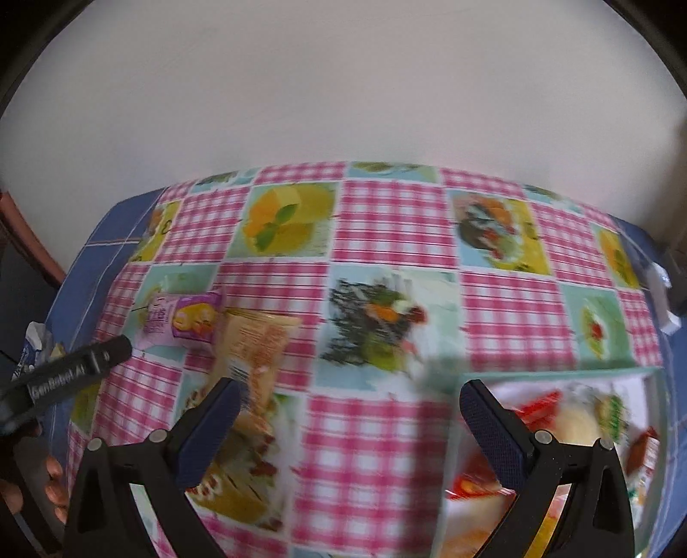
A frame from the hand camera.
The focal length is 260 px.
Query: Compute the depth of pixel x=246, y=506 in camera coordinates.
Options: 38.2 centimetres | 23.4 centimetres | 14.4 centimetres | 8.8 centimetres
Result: 14.4 centimetres
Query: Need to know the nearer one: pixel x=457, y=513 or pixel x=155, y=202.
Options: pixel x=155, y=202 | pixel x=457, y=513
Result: pixel x=457, y=513
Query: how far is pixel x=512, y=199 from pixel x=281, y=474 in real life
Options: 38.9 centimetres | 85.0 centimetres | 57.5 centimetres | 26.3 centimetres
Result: 38.9 centimetres
